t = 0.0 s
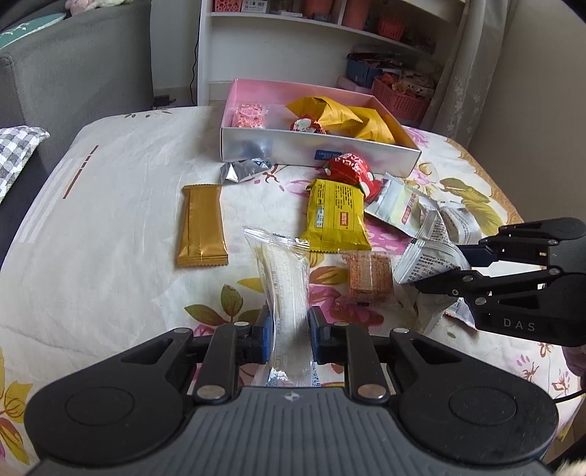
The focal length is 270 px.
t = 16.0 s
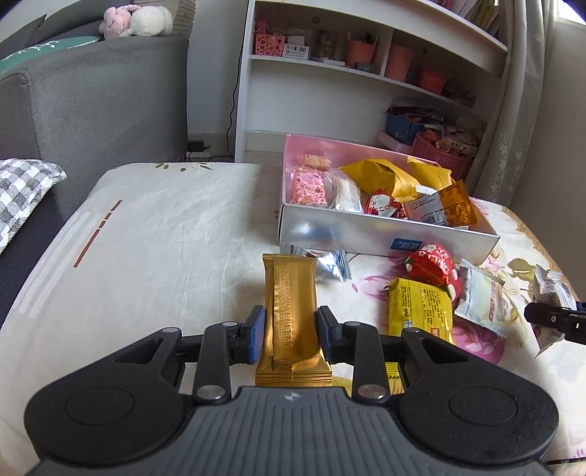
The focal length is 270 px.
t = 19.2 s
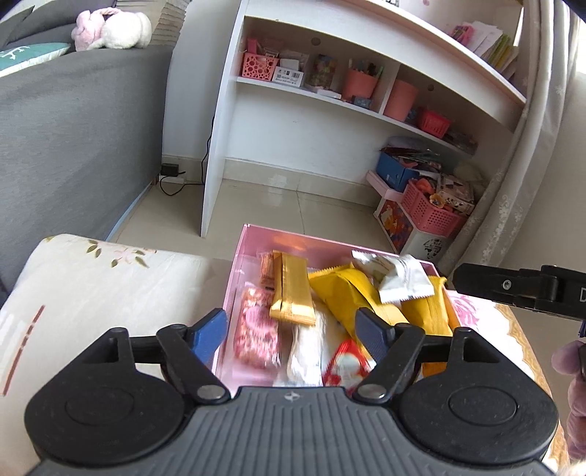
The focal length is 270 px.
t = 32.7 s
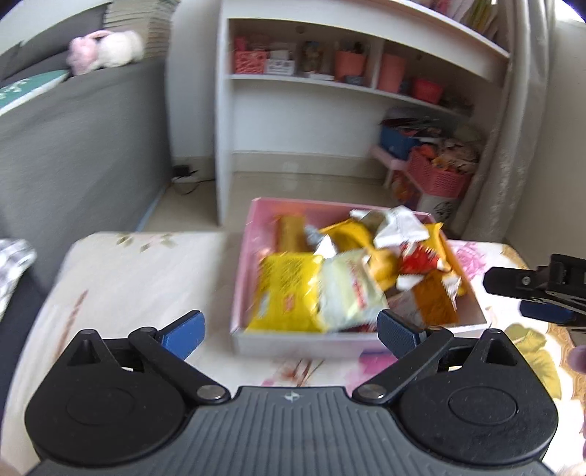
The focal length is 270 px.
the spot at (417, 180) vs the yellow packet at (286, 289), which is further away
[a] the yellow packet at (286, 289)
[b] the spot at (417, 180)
[b] the spot at (417, 180)
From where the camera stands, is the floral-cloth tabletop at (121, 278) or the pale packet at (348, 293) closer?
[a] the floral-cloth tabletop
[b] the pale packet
[b] the pale packet
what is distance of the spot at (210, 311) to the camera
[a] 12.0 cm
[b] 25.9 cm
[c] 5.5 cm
[b] 25.9 cm
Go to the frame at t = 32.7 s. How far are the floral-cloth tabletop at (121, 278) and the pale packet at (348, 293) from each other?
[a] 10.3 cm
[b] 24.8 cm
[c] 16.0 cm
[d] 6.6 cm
[b] 24.8 cm
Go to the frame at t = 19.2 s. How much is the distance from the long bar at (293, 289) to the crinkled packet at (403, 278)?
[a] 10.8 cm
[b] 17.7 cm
[a] 10.8 cm
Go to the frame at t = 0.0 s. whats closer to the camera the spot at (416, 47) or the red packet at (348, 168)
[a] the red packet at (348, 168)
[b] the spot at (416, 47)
[a] the red packet at (348, 168)
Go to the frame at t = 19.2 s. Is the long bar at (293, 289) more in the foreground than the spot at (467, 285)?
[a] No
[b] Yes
[a] No
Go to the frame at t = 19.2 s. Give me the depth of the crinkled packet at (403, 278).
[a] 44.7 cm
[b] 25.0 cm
[b] 25.0 cm
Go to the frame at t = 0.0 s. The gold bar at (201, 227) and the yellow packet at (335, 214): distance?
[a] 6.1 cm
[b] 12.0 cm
[b] 12.0 cm
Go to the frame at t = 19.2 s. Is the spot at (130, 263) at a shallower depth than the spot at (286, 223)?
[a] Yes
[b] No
[a] Yes
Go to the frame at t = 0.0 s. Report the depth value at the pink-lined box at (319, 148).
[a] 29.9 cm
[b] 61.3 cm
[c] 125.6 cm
[a] 29.9 cm
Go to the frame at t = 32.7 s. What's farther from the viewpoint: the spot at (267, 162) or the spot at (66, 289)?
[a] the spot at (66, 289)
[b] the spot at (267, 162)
[b] the spot at (267, 162)
